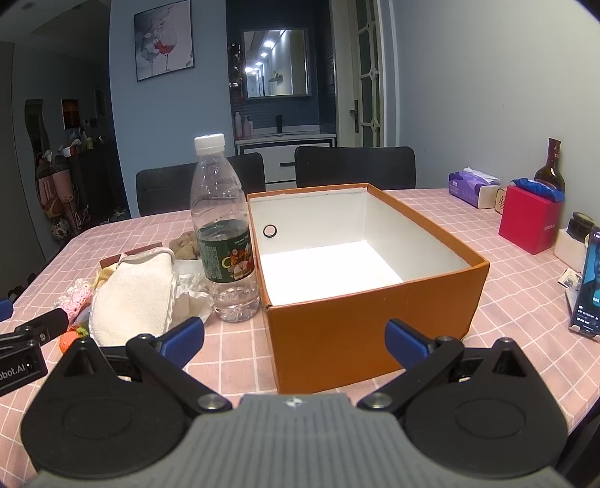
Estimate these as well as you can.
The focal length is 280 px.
Query: Let me know the depth of the orange box @ (371, 330). [millimeters] No need to be exact. Write numbers in words.
Result: Two hundred twenty-one millimetres.
Query: Which one is more in the foreground, the tissue pack @ (473, 186) or the red box @ (525, 222)?
Result: The red box.
Query: What distance is there between the red box @ (525, 222) and the tissue pack @ (473, 186), in millimeters? No need to be exact. Write numbers in words.
Result: Two hundred sixty-nine millimetres.
